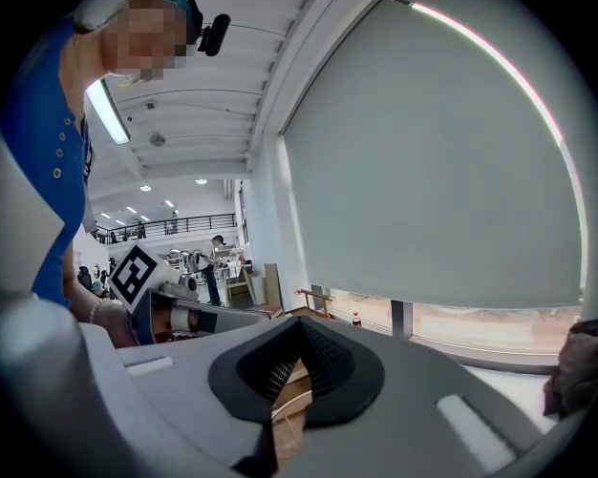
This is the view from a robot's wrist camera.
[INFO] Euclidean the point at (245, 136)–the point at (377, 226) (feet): 8
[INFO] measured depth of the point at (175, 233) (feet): 17
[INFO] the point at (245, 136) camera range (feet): 6
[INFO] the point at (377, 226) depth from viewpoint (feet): 2
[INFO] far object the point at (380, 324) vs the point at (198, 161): point at (198, 161)
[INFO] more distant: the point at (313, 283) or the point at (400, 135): point at (313, 283)
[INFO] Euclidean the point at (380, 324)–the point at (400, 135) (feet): 4
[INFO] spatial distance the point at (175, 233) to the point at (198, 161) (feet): 15
